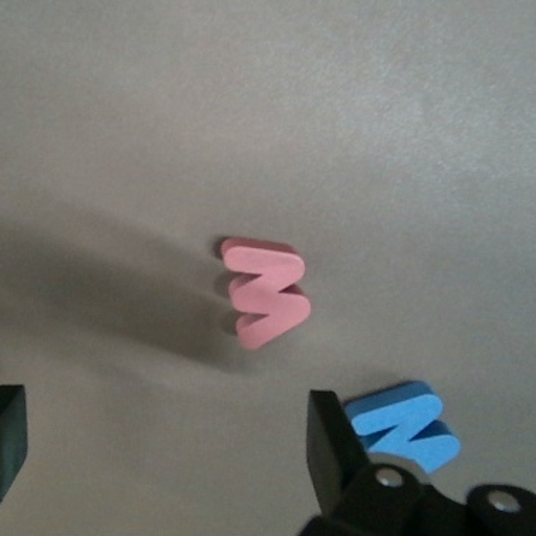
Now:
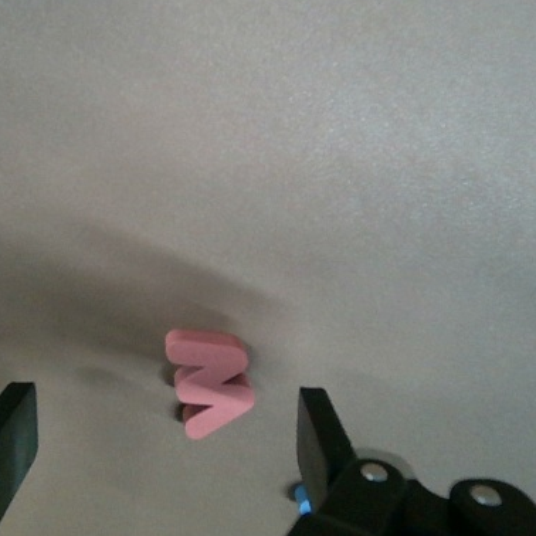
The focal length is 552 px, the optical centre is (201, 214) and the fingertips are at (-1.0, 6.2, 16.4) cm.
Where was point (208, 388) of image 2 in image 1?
[265, 296]
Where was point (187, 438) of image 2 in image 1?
[242, 351]
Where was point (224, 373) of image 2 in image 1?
[281, 281]
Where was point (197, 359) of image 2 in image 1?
[255, 266]
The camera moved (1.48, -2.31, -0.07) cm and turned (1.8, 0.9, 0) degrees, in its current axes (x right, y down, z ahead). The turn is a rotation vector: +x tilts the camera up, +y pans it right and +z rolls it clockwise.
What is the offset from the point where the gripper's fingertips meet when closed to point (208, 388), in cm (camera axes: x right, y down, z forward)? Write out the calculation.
Match in image 1: (265, 296)
Lens distortion: small
With the camera's turn undone = (265, 296) rotated by (-1.8, -0.9, 0) degrees = (257, 314)
Parallax in y = 314 - 388 = -74 px
Pixels from centre = 314 - 214 = 100 px
Depth = (focal length * move down - pixels from centre * move ahead) / parallax = (552 * (-2.31) - 100 * (-0.07)) / (-74) = (-1275.12 - (-7)) / (-74) = -1268.12 / (-74) = 17.1 cm
Right of the camera = (x - centre x) * depth / focal length = (208 - 201) * 17.1 / 552 = 0.2 cm
Down from the camera = (y - centre y) * depth / focal length = (388 - 214) * 17.1 / 552 = 5.4 cm
Offset = (right, down, depth) - fingertips = (0.2, 5.4, 17.1) - (-1.0, 6.2, 16.4) = (1.2, -0.8, 0.7) cm
Between the fingers? maybe
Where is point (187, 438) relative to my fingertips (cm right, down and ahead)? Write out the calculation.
Match in image 1: (242, 351)
Lens distortion: small
With the camera's turn undone = (242, 351) rotated by (-1.8, -0.9, 0) degrees = (234, 369)
Parallax in y = 369 - 438 = -69 px
Pixels from centre = 369 - 214 = 155 px
Depth = (focal length * move down - pixels from centre * move ahead) / parallax = (552 * (-2.31) - 155 * (-0.07)) / (-69) = (-1275.12 - (-10.85)) / (-69) = -1264.27 / (-69) = 18.3 cm
Right of the camera = (x - centre x) * depth / focal length = (187 - 201) * 18.3 / 552 = -0.5 cm
Down from the camera = (y - centre y) * depth / focal length = (438 - 214) * 18.3 / 552 = 7.4 cm
Offset = (right, down, depth) - fingertips = (-0.5, 7.4, 18.3) - (-1.0, 6.2, 16.4) = (0.5, 1.2, 1.9) cm
Between the fingers? no
